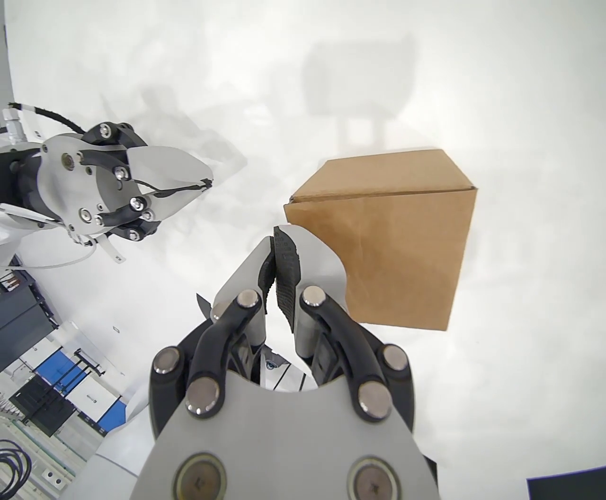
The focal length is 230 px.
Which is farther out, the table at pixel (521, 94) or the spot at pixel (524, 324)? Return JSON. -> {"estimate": "spot at pixel (524, 324)"}
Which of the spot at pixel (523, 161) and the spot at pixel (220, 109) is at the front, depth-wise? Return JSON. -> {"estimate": "spot at pixel (523, 161)"}
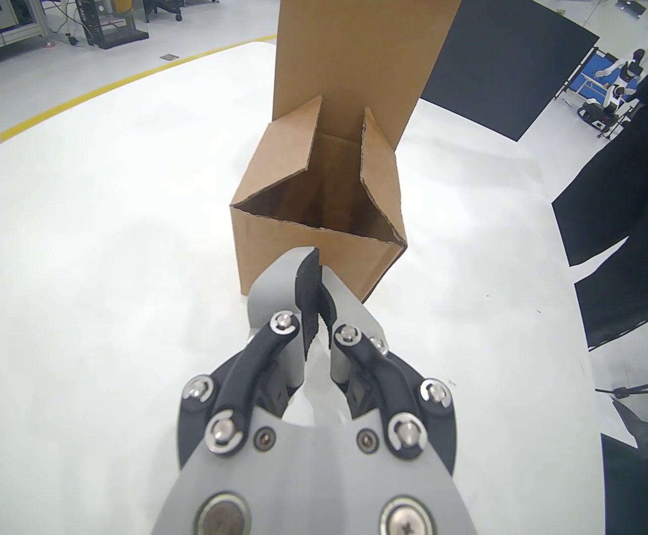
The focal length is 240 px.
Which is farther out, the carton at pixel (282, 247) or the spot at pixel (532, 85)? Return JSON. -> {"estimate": "spot at pixel (532, 85)"}
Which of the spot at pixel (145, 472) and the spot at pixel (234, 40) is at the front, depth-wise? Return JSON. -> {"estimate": "spot at pixel (145, 472)"}
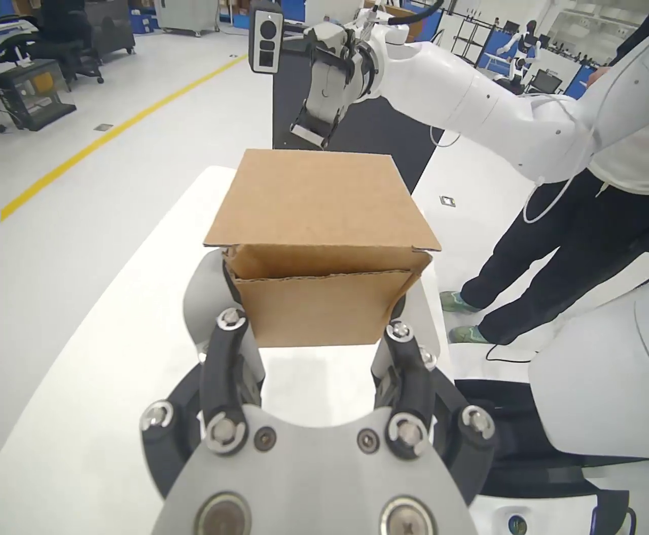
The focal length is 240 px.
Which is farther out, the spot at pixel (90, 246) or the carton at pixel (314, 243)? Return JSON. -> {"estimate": "spot at pixel (90, 246)"}
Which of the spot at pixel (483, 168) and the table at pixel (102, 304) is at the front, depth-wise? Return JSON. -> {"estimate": "table at pixel (102, 304)"}
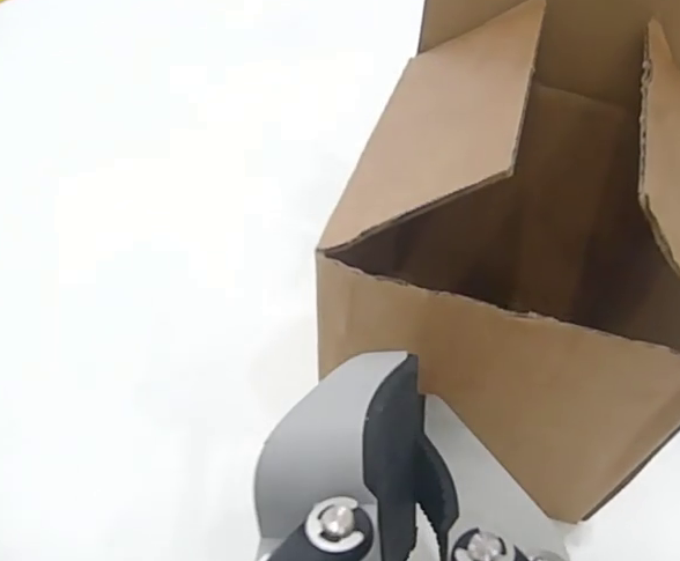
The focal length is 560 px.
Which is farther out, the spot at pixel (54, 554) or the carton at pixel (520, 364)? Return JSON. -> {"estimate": "spot at pixel (54, 554)"}
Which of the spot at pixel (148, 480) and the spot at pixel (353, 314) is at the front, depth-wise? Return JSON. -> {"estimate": "spot at pixel (353, 314)"}
